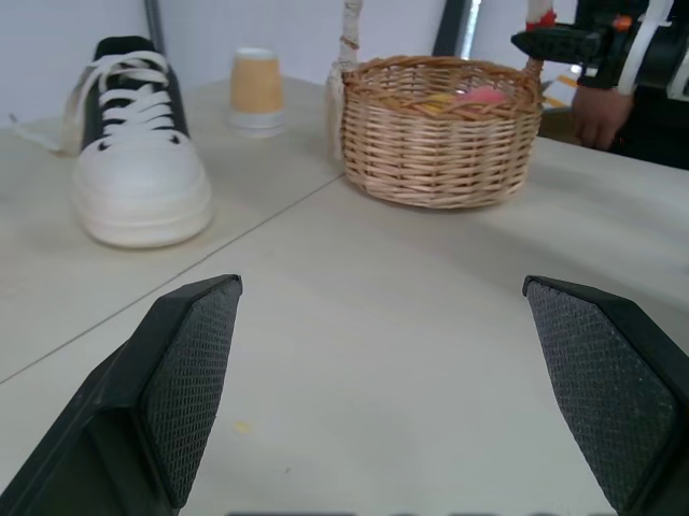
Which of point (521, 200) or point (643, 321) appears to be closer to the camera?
point (643, 321)

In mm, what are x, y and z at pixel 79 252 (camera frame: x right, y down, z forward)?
(-199, -6, 317)

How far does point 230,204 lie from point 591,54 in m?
0.316

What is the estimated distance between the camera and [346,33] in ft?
1.245

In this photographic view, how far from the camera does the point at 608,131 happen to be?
689 millimetres

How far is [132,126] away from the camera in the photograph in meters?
0.334

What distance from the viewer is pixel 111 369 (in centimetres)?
6.2

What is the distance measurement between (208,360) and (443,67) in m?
0.496

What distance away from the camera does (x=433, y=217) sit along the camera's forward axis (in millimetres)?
387

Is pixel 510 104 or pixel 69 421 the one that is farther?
pixel 510 104

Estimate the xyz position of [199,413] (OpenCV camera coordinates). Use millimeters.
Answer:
(-26, 28, 77)

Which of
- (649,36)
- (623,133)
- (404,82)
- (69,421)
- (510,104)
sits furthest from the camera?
(623,133)

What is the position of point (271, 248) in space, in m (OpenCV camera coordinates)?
(-0.057, -0.008, 0.333)

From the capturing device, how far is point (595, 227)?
1.276ft

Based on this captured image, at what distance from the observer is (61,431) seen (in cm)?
5.5

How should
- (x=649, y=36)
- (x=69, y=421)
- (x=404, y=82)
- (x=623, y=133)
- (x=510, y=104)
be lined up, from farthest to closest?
(x=623, y=133), (x=404, y=82), (x=510, y=104), (x=649, y=36), (x=69, y=421)

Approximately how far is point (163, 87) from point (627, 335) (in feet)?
1.288

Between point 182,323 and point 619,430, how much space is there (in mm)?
74

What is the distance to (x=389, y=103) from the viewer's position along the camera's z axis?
0.355 m

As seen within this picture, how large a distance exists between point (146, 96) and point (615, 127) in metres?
0.692

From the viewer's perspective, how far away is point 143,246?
1.045 feet

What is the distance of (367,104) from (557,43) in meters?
0.160
